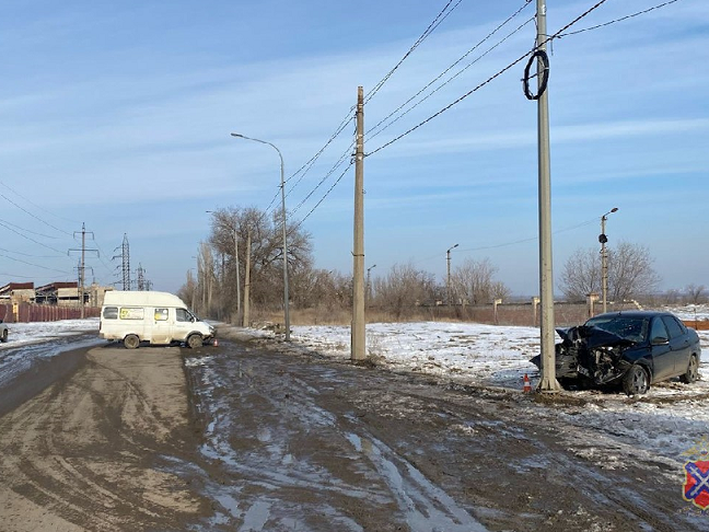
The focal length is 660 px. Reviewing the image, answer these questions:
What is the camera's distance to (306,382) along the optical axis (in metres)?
16.2

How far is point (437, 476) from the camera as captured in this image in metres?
7.09

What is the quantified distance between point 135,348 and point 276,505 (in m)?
25.9

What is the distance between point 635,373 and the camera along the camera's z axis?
40.5 feet

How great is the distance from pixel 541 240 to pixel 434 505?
7.93 m

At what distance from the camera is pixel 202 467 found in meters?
7.60

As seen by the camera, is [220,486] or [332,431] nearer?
[220,486]

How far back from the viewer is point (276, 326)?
156 ft

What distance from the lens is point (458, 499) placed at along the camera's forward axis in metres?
6.24

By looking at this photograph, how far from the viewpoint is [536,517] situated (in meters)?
5.70

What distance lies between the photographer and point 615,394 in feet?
41.0

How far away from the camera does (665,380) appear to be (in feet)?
45.5

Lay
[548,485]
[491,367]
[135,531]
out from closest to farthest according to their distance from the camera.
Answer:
1. [135,531]
2. [548,485]
3. [491,367]

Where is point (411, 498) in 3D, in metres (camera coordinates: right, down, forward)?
(0.54, 2.20, 6.28)

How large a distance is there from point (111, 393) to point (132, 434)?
514 cm

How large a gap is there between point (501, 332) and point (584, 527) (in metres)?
31.6

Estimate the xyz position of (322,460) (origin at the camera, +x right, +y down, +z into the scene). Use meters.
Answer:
(-0.39, 2.33, 7.96)

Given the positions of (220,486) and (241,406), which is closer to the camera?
(220,486)

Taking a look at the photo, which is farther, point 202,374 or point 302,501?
point 202,374

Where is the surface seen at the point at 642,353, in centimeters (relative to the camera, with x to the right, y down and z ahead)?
(535, 162, 1246)

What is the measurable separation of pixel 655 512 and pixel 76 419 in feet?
29.4

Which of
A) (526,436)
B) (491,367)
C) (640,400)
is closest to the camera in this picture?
(526,436)

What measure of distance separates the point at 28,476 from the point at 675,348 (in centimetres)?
1170
